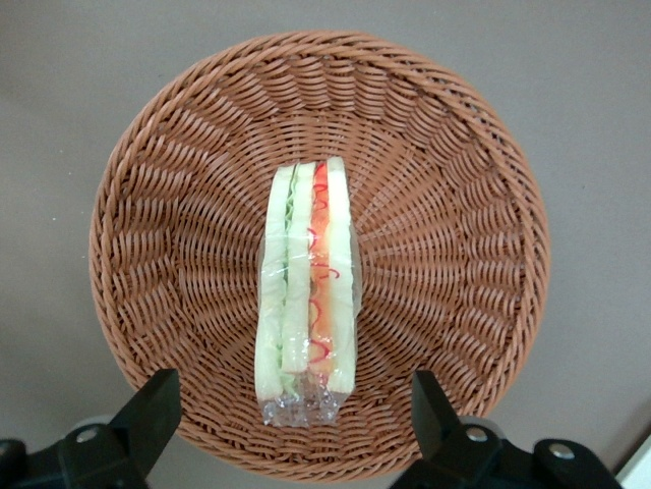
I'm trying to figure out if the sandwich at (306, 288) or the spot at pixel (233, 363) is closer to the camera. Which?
the sandwich at (306, 288)
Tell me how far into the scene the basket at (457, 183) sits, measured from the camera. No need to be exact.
27 cm
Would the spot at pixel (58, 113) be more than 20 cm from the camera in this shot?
yes
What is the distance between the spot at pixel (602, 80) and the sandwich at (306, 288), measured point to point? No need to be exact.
26 cm
